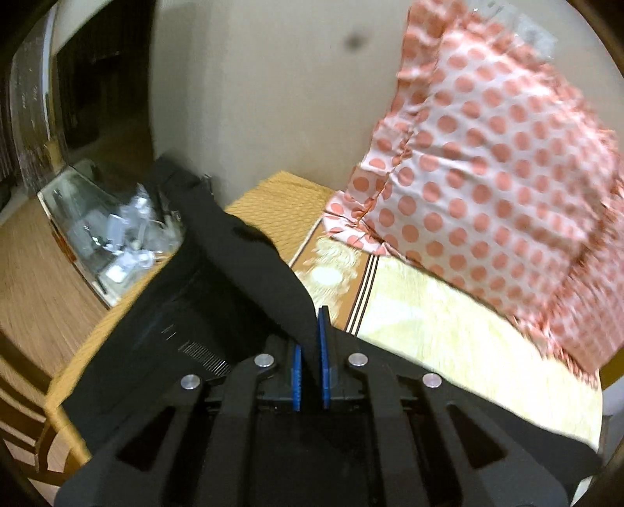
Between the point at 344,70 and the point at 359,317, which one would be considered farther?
the point at 344,70

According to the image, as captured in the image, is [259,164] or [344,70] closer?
[344,70]

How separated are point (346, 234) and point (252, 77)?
0.397 meters

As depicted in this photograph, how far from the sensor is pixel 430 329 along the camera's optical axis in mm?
287

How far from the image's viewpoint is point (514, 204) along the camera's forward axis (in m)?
0.247

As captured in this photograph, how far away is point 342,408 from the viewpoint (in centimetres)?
6.2

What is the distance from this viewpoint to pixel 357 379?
6.9 cm

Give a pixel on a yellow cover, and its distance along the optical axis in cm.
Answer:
[448,332], 28.8 cm

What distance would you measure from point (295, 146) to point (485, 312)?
1.631ft

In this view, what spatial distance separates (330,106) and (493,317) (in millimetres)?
491

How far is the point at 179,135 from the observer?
0.566 metres

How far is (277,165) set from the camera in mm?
521

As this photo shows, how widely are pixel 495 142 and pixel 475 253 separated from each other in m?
0.168

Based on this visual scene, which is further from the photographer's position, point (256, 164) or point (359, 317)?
point (256, 164)

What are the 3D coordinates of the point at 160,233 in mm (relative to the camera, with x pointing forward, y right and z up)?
(556, -410, 60)

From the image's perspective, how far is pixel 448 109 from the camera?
24.4 cm

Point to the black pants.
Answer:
(233, 265)

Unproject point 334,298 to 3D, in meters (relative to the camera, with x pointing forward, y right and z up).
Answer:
(0.295, 0.029, -0.054)

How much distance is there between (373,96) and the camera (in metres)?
0.350
